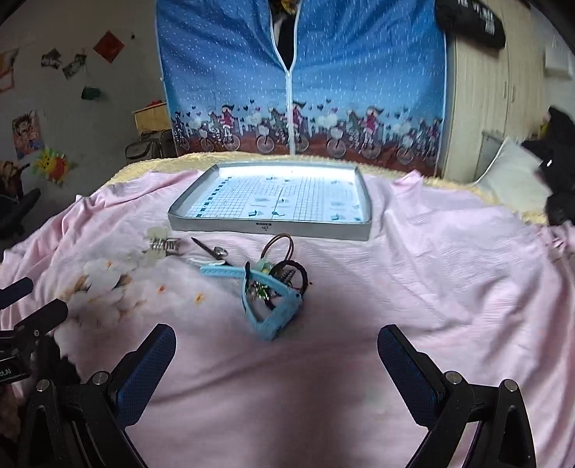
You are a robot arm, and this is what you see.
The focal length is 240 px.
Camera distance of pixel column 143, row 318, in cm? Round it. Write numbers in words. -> twenty-two centimetres
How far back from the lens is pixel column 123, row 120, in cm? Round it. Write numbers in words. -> one hundred ninety-two centimetres
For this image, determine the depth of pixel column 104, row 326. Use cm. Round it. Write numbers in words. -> twenty centimetres
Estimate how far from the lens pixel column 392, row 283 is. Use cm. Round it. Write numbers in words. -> twenty-seven centimetres
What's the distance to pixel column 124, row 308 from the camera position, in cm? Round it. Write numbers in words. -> twenty-two centimetres
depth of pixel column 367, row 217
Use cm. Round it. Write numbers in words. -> thirty-nine centimetres
